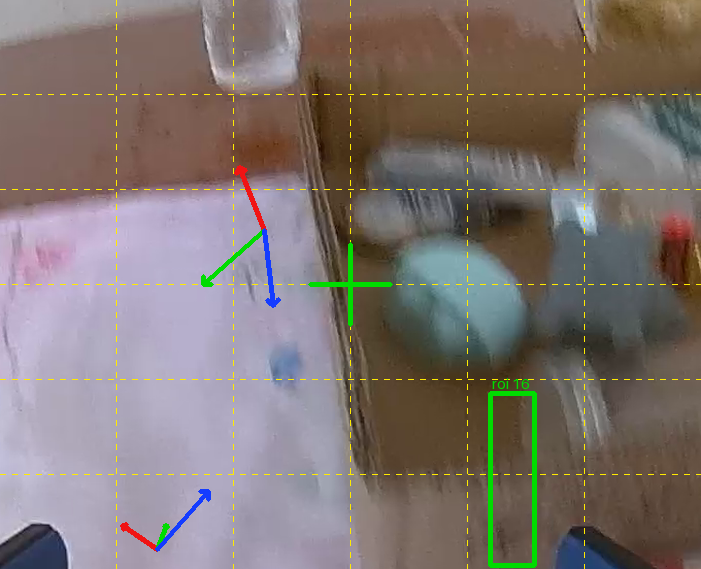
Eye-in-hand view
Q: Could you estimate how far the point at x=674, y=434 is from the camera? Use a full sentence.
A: The depth of the point at x=674, y=434 is 183mm.
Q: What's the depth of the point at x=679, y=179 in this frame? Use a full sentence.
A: The photo places the point at x=679, y=179 at a depth of 321mm.
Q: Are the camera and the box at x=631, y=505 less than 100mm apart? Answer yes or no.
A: no
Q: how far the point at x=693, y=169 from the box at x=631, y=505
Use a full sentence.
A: In the real scene, the point at x=693, y=169 and the box at x=631, y=505 are separated by 180mm, point to point.
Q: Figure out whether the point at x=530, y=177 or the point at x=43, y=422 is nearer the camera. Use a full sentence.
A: Between the point at x=43, y=422 and the point at x=530, y=177, the lens is nearest to the point at x=43, y=422.
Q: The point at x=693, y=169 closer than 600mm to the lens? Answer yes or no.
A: yes
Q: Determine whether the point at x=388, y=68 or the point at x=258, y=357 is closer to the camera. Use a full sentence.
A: When the point at x=388, y=68 and the point at x=258, y=357 are compared by distance to the camera, the closer is the point at x=258, y=357.
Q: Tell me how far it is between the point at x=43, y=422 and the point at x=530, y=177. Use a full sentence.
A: Taking depth into account, the point at x=43, y=422 and the point at x=530, y=177 are 238mm apart.
